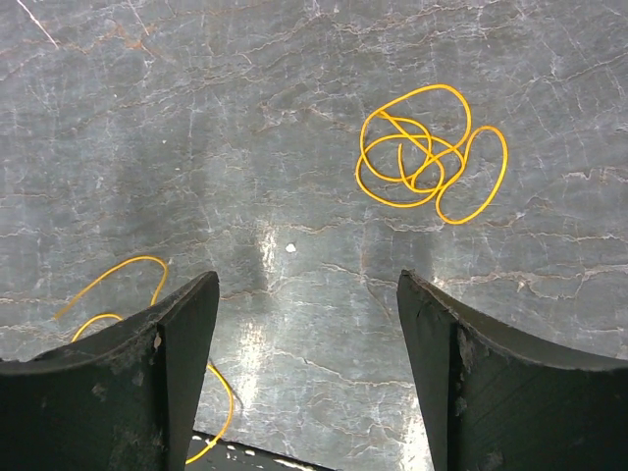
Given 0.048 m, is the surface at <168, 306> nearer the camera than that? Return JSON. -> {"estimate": false}
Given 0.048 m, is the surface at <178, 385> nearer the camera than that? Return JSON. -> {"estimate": false}
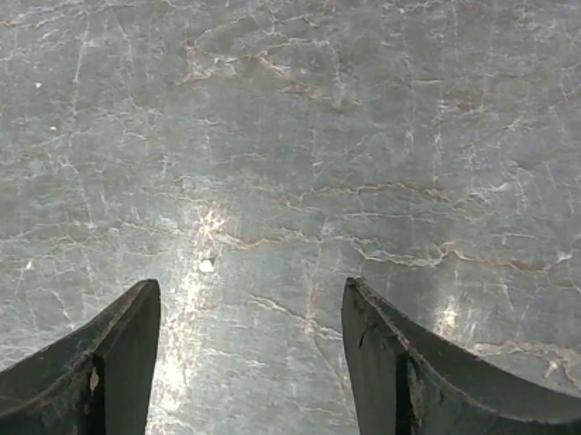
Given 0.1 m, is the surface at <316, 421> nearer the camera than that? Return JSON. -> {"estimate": false}
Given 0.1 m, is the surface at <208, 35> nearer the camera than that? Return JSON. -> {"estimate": false}
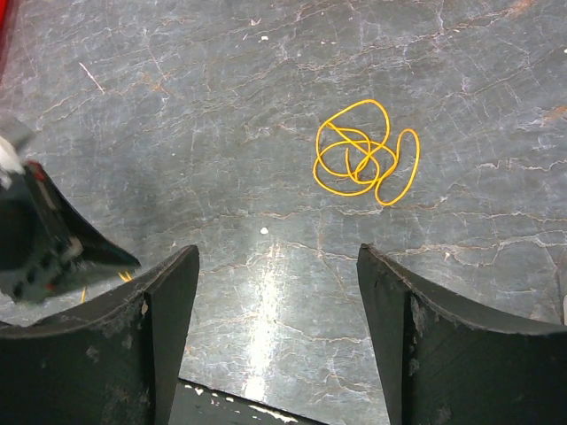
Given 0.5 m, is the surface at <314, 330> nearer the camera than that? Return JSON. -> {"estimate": true}
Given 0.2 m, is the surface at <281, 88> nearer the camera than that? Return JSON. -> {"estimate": false}
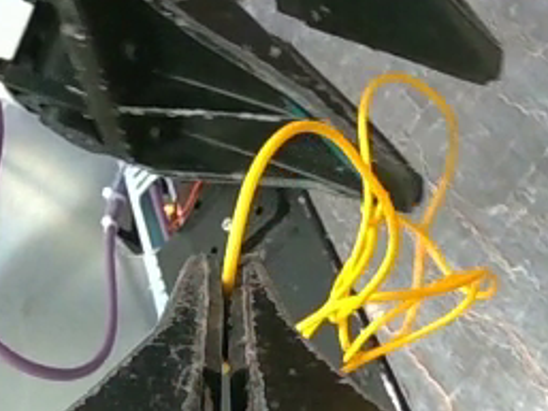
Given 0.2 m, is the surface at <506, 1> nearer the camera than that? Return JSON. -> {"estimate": false}
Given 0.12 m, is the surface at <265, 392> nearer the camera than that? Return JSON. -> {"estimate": true}
